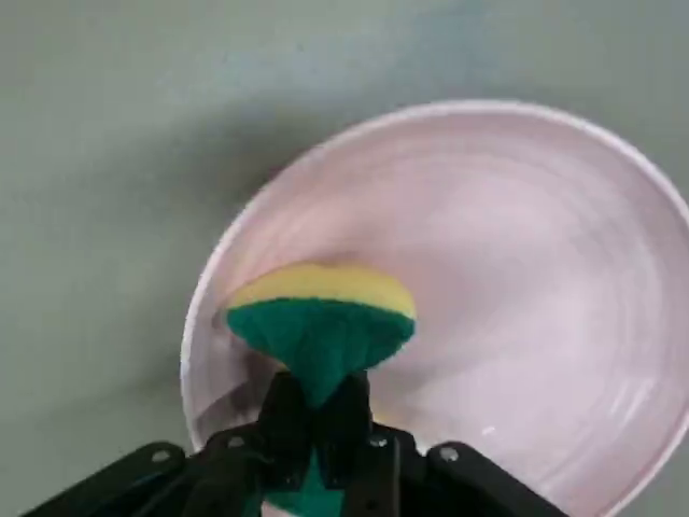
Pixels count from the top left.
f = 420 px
How far away from the viewer does the pink plate seen at 560,323 sit? Tell me briefly. 17cm or so.
How far away from the viewer does the surface at 600,59 sit? Tell me briefly. Somewhere near 15cm.
Work out how far the surface at 370,117 is from the camera's viewpoint. Tell me briefly. Maybe 15cm.
How far is the surface at 486,193 from me, looking through this camera? Tell me briefly. Approximately 15cm.
distance from camera to the surface at 127,162? Tell me briefly. Roughly 15cm from the viewpoint.
From where this photo was taken, how far away is the surface at 226,190? Tell me briefly. 15cm.
